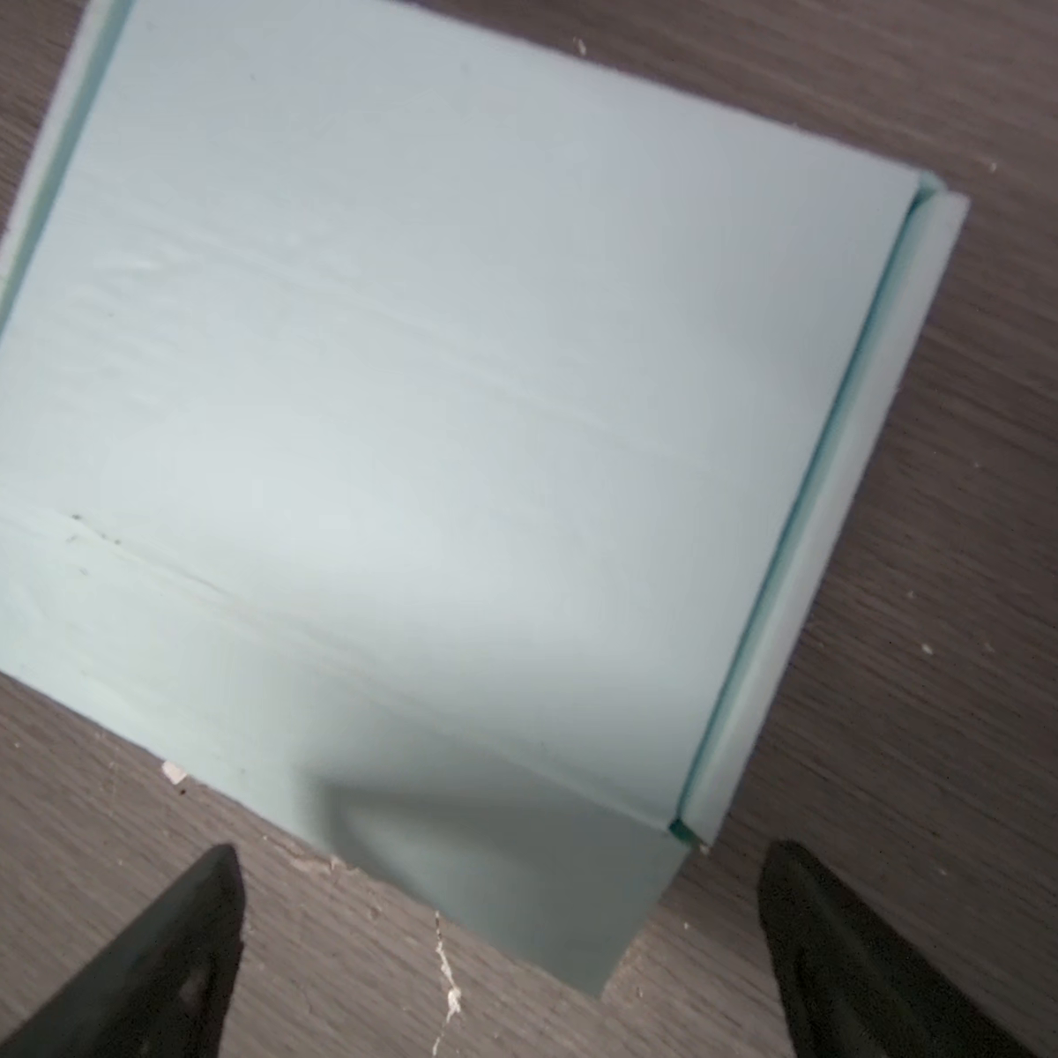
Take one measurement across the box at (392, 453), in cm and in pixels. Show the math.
True size ≈ 12.8 cm
Edge pixels: (254, 809), (549, 51)
Size in pixels = √((549 - 254)² + (809 - 51)²) = 813 px
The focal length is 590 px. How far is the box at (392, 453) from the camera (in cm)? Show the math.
Distance from the camera = focal length × true size / size in pixels = 590 × 12.8 / 813 = 9.3 cm
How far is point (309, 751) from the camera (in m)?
0.099
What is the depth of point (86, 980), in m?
0.067
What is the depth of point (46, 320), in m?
0.108
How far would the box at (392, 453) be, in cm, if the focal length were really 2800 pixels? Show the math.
Distance from the camera = focal length × true size / size in pixels = 2800 × 12.8 / 813 = 44.1 cm
